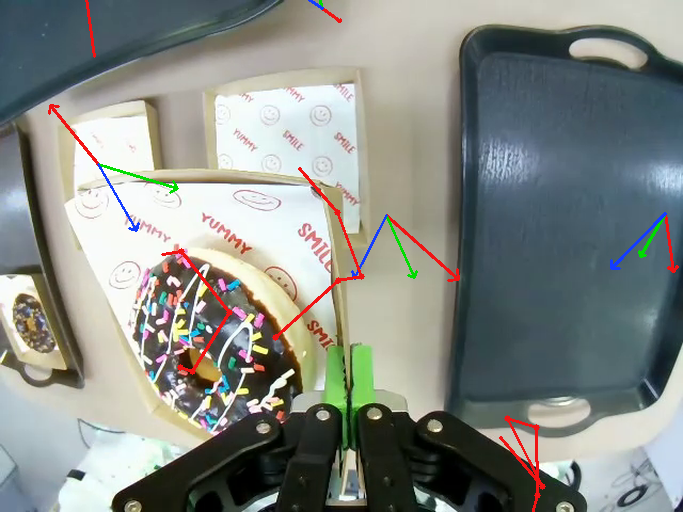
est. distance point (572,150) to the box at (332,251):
26.9 centimetres
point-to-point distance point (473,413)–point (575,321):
14.8 centimetres
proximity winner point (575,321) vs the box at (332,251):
The box at (332,251)
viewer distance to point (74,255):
40.1 centimetres
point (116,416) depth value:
50.1 centimetres
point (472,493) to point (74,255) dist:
49.1 centimetres
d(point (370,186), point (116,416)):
51.4 centimetres
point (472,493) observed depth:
8.2 centimetres
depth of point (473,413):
38.7 centimetres
